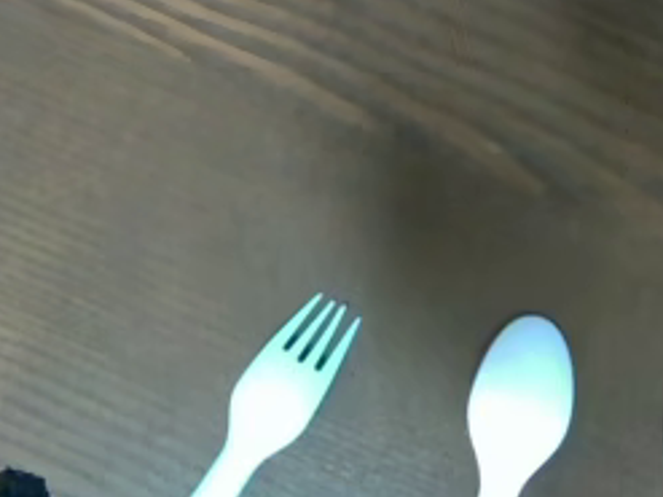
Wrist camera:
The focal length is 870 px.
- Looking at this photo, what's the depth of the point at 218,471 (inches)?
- Looks like 11.5 inches.
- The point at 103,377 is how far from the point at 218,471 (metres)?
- Approximately 0.050 metres.
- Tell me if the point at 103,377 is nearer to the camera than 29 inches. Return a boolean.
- True
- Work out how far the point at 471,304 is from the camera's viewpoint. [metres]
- I'd say 0.297 metres.
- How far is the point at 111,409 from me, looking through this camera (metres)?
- 0.301 metres or so.
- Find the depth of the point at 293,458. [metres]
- Close to 0.292 metres.
